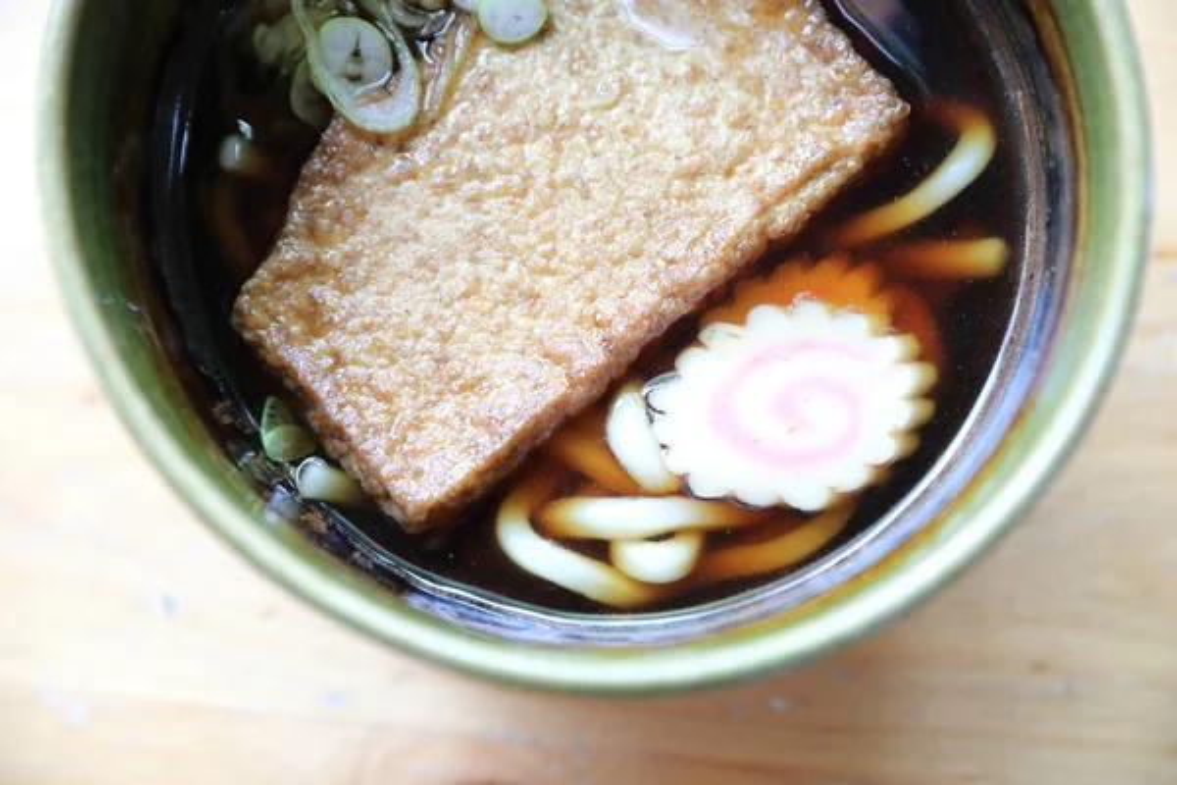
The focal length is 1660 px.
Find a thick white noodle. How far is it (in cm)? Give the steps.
Pixel: (640, 517)
Endpoints: (540, 519), (769, 513)
Apparent size = √((769 − 540)² + (519 − 513)²) = 229 px
Physical size ≈ 3.5 cm
Distance = focal length × physical size ÷ apparent size = 1660 × 3.5 ÷ 229 = 25.4 cm
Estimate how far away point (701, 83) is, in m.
0.25
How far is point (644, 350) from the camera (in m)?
0.26
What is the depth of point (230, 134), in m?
0.26
